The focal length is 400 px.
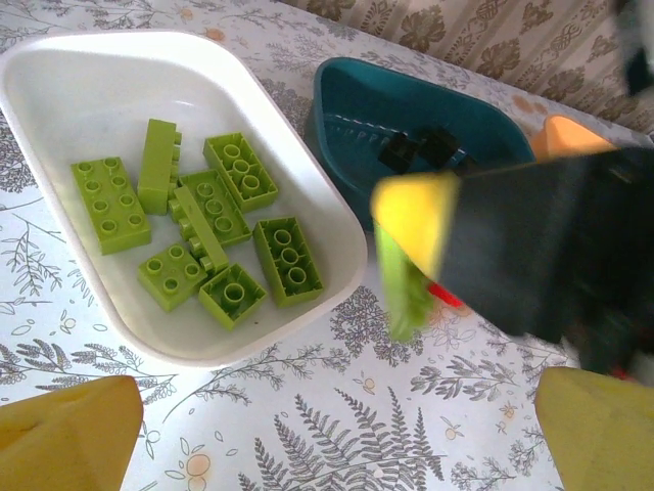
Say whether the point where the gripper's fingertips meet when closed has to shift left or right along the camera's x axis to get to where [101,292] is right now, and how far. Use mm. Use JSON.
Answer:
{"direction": "left", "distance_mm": 113}

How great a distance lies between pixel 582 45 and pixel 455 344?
54.3cm

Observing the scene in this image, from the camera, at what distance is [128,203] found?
0.264 metres

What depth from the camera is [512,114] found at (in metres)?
0.585

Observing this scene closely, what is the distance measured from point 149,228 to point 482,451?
29.1 cm

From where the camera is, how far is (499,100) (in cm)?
59.0

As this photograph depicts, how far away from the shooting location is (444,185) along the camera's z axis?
126mm

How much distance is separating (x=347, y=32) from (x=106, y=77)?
33.5 centimetres

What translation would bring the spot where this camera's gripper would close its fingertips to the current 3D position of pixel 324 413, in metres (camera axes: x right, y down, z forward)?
(-0.006, 0.079, 0.175)

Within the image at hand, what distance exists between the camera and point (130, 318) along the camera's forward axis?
0.814ft

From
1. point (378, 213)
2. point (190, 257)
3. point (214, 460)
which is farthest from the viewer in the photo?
point (190, 257)

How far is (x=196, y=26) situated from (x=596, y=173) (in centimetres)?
42.7

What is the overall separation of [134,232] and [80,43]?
135mm

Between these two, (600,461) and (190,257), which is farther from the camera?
(190,257)

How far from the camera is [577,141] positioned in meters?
0.510

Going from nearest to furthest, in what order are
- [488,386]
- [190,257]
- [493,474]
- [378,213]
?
[378,213], [190,257], [493,474], [488,386]

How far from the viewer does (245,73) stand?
1.014 ft

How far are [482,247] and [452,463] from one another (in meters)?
0.230

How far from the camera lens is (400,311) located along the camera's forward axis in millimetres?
168

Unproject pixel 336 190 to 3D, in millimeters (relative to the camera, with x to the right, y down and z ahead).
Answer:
(4, -39, 282)

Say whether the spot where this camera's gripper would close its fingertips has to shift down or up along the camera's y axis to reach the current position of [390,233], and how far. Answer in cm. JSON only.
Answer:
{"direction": "up", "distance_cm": 3.9}

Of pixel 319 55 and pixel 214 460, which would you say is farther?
pixel 319 55

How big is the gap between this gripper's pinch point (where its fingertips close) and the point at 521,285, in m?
0.065

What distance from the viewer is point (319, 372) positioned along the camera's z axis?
0.282m

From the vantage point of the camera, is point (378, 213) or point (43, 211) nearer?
point (378, 213)

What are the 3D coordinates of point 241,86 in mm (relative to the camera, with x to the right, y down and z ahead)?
(-71, -128, 317)

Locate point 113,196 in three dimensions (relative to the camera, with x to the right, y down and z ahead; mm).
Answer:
(-144, -33, 263)
